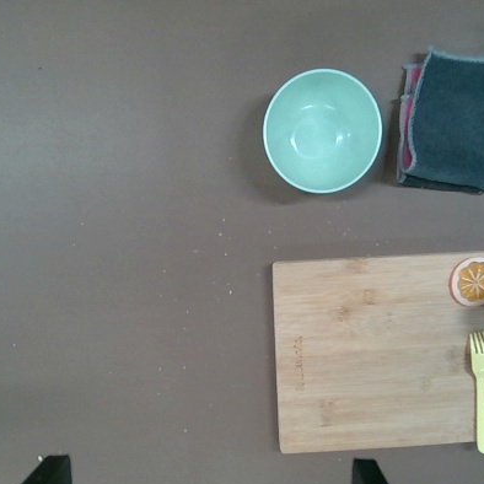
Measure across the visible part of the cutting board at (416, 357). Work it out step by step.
Actual span ≈ 23.7 cm
Opposite edges: (412, 256), (421, 445)
Span in pixels = √((421 − 412)² + (445 − 256)²) = 189 px
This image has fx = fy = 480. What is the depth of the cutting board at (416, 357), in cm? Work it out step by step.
Distance from the camera = focal length × actual span ÷ span in pixels = 480 × 23.7 ÷ 189 = 60.2 cm
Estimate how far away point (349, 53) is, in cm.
51.1
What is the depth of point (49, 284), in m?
0.55
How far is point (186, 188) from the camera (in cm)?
53.5
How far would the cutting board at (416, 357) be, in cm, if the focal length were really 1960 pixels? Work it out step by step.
Distance from the camera = focal length × actual span ÷ span in pixels = 1960 × 23.7 ÷ 189 = 245.8 cm
